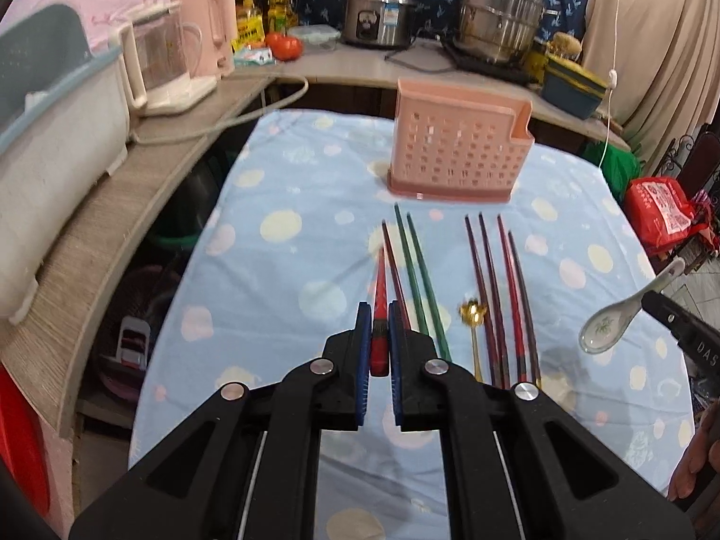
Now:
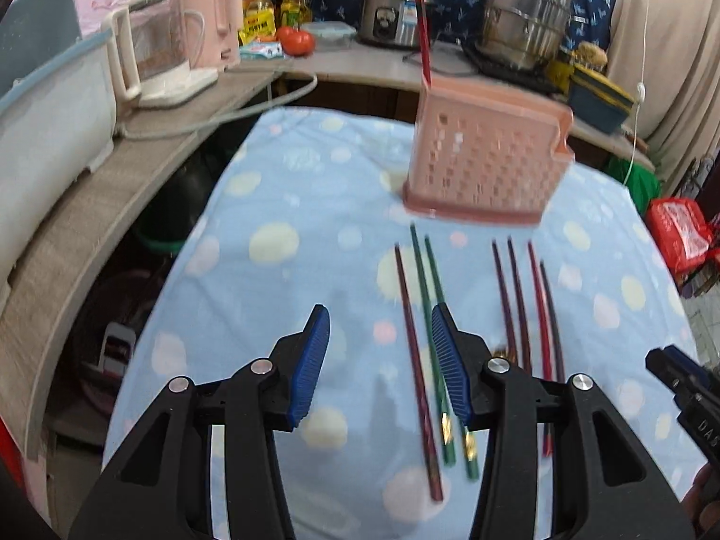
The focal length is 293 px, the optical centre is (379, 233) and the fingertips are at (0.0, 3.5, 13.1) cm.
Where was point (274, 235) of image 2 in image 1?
[280, 219]
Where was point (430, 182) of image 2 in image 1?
[409, 169]
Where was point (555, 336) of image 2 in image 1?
[523, 293]
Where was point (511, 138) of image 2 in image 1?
[474, 129]
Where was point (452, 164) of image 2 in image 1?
[426, 153]
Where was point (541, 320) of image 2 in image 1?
[509, 279]
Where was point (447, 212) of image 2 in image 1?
[426, 193]
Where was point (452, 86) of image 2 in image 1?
[421, 88]
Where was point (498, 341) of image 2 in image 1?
[471, 296]
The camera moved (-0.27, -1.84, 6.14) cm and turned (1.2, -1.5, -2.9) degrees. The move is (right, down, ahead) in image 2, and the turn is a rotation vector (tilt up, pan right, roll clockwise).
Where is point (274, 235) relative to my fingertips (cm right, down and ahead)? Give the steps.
In image 1: (280, 219)
Lens distortion: too large to triangulate
Estimated depth ~ 29.2 cm
Right of the camera ~ -11.0 cm
Down from the camera ~ 0.1 cm
From the fingertips = (right, down, depth) - fingertips = (-11.0, 0.1, 29.2) - (0.0, 3.5, 13.1) = (-11.0, -3.4, 16.1) cm
Between the fingers? no
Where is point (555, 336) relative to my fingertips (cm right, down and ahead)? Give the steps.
In image 1: (523, 293)
Lens distortion: too large to triangulate
Estimated depth ~ 23.6 cm
Right of the camera ~ 17.3 cm
Down from the camera ~ 10.0 cm
From the fingertips = (right, down, depth) - fingertips = (17.3, 10.0, 23.6) - (0.0, 3.5, 13.1) = (17.3, 6.5, 10.5) cm
Between the fingers? no
